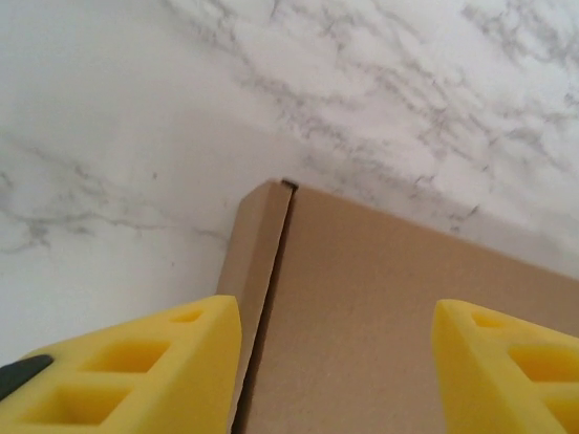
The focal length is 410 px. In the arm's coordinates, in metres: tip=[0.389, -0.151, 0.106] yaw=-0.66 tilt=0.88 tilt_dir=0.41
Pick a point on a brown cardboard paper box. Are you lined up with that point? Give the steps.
Brown cardboard paper box: pixel (341, 371)
Spot straight below the gripper: (270, 308)
Gap right in the image ~ 0.027 m
Gap up in the image ~ -0.021 m
Image right, in the arm's axes = (cos(yaw), sin(yaw)) = (cos(-0.66), sin(-0.66)) = (0.790, -0.613)
Image up, in the arm's axes = (-sin(yaw), cos(yaw)) = (0.613, 0.790)
Move = gap right * image right + gap up * image up = 0.027 * (0.790, -0.613) + (-0.021) * (0.613, 0.790) = (0.008, -0.033) m
Goal = tip + move = (0.389, -0.151) + (0.008, -0.033) = (0.397, -0.184) m
Length of the move = sqrt(0.008**2 + (-0.033)**2) = 0.034 m
Lined up (within 0.02 m)? 0.034 >= 0.02, so no
